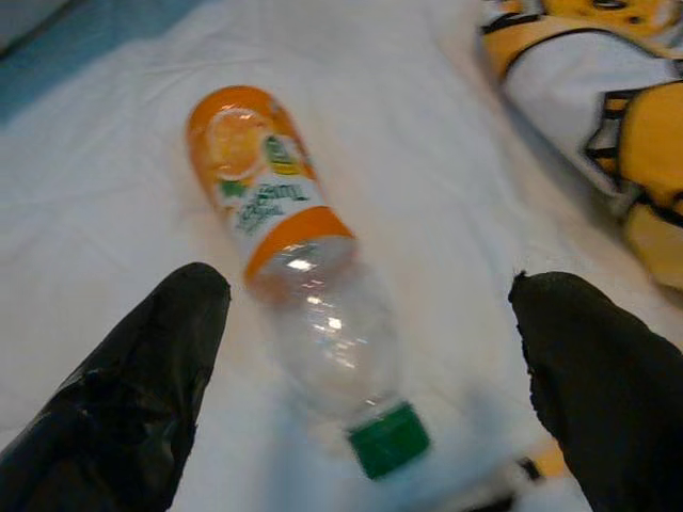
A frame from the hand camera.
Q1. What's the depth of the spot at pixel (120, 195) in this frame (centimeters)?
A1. I'd say 23.9 centimeters.

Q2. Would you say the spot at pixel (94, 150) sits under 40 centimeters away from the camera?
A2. yes

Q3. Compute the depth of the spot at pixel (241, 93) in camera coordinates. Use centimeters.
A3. The depth is 21.0 centimeters.

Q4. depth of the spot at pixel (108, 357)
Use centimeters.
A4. It's roughly 6.5 centimeters from the lens.

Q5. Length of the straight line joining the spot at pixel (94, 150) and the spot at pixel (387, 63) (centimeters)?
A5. My estimate is 19.8 centimeters.

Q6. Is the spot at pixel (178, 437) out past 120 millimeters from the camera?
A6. no

